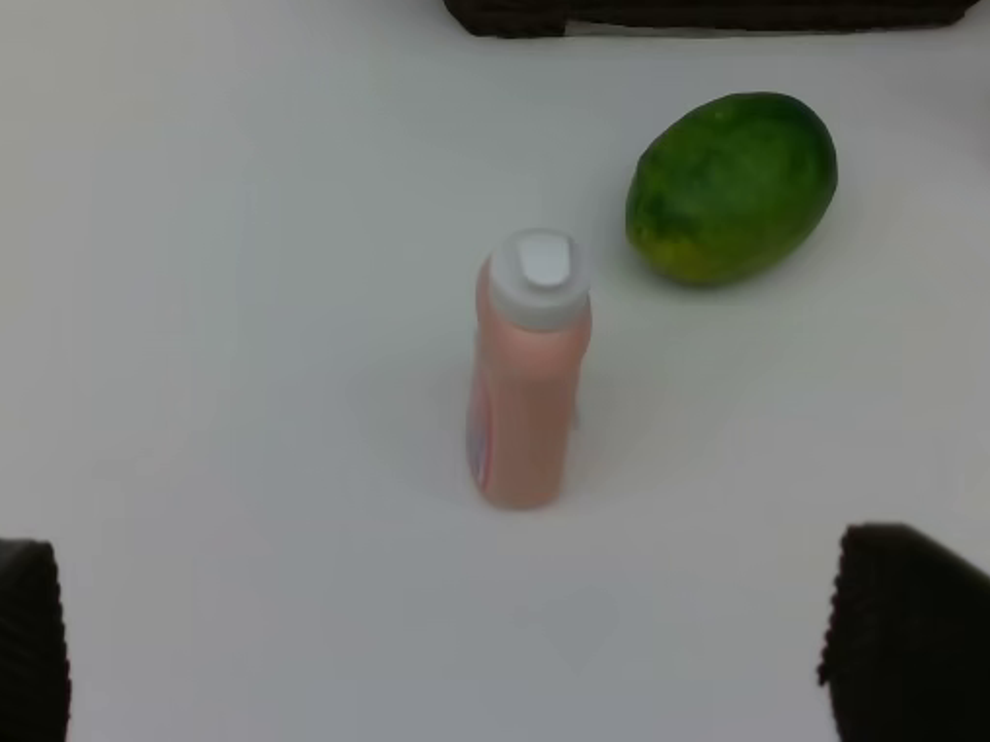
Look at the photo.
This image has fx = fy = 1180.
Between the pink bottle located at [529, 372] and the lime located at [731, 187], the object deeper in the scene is the lime.
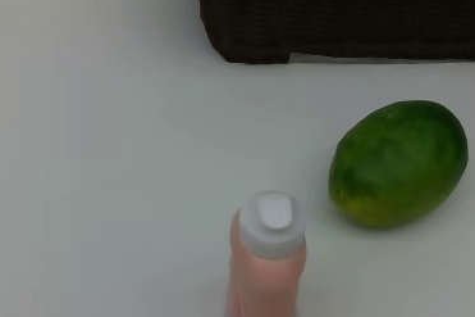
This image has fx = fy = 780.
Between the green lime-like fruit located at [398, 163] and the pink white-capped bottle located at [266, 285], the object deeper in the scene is the green lime-like fruit.
